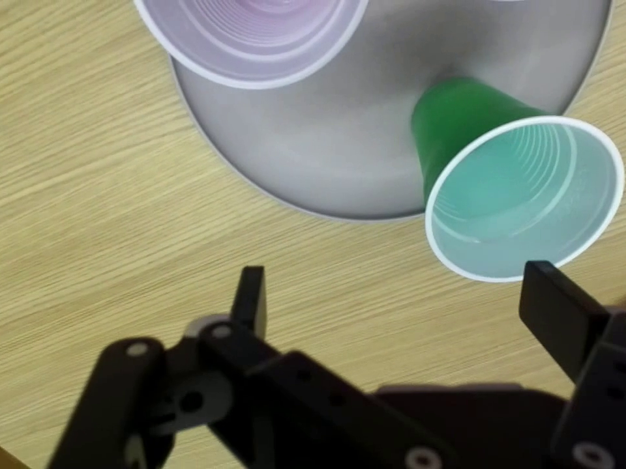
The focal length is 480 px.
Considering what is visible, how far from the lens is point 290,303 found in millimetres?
418

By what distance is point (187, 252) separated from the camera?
1.285 feet

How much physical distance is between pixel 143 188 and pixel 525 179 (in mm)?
266

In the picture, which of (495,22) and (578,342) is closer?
(578,342)

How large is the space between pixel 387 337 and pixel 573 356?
12.25 inches

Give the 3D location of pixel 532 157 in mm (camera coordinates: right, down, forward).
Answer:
(129, -45, 284)

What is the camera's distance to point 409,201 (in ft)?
1.188

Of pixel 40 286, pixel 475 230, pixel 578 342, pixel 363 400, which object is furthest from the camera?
pixel 40 286

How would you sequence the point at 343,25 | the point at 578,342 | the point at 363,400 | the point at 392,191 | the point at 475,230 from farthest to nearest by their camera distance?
1. the point at 392,191
2. the point at 475,230
3. the point at 343,25
4. the point at 578,342
5. the point at 363,400

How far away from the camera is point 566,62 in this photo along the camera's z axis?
307mm

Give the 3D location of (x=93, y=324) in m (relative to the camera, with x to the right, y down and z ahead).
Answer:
(-0.201, 0.083, 0.435)

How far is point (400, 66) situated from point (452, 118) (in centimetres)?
8.0

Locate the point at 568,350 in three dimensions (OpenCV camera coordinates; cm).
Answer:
(7.1, 3.2, 13.5)

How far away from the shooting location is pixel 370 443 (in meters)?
0.073

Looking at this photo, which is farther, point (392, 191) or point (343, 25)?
point (392, 191)

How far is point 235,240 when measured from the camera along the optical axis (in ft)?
1.263

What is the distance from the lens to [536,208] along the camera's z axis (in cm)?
27.5

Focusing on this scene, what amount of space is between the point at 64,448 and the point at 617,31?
1.170 ft

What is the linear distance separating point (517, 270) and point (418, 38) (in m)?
0.156

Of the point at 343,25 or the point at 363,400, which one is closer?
the point at 363,400

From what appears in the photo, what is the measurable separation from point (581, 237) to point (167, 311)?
0.328 metres

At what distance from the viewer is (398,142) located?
0.339m

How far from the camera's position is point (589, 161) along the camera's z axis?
241 millimetres
